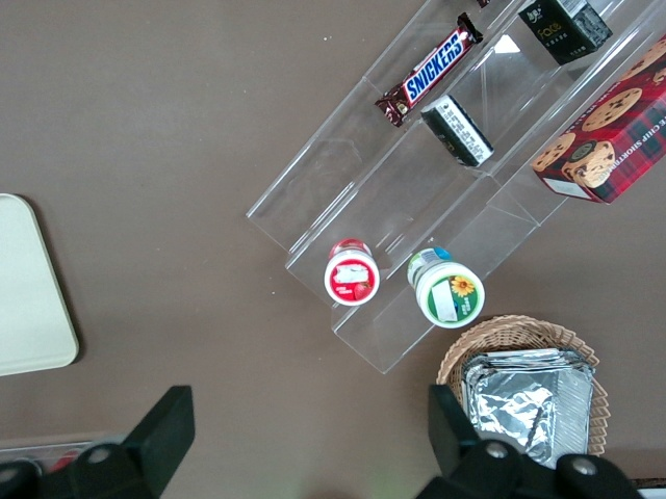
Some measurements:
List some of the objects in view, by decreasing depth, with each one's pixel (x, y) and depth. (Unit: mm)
white plastic board: [36, 331], 600 mm
wicker basket: [501, 333], 549 mm
clear acrylic tray: [399, 191], 546 mm
silver foil package: [540, 399], 522 mm
candy bar: [398, 102], 479 mm
white plastic jar: [352, 278], 394 mm
small black box: [570, 30], 372 mm
white plastic jar: [449, 294], 334 mm
red cookie box: [621, 135], 303 mm

